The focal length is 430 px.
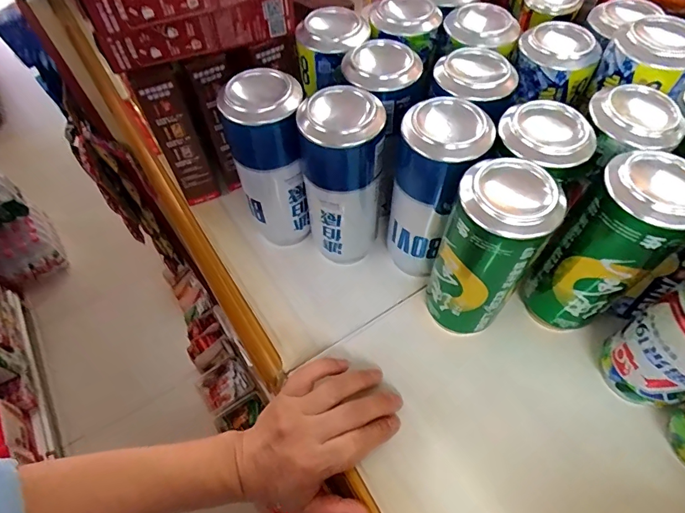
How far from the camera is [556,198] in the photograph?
252mm

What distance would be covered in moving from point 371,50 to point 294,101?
7.7 centimetres

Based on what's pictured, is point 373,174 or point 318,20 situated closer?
point 373,174

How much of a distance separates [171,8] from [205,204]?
0.21 meters

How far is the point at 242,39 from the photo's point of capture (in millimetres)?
372

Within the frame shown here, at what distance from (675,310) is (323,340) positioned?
264 millimetres

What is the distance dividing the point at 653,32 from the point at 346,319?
33.1cm

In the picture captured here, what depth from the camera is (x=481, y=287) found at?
1.035ft

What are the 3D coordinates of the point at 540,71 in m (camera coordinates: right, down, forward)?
(0.160, -0.150, 0.343)

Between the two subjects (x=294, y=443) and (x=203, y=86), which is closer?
(x=294, y=443)

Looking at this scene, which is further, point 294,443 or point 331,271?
point 331,271

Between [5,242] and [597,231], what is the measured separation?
2288mm

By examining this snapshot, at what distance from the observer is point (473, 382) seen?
0.37 meters

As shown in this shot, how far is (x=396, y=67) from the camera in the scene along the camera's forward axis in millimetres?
335

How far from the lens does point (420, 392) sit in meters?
0.37

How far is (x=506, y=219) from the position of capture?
25.7cm

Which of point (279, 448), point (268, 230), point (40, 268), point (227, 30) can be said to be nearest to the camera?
point (279, 448)

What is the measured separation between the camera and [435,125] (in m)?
0.29

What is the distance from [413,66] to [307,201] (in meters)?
0.14

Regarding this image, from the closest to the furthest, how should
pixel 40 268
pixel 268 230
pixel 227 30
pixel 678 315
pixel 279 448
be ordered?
pixel 678 315
pixel 279 448
pixel 227 30
pixel 268 230
pixel 40 268

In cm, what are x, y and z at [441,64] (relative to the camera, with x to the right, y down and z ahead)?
(7.8, -15.2, 33.6)

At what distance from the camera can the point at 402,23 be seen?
0.38m

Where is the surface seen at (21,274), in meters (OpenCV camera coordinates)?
(-1.550, 0.087, 2.055)
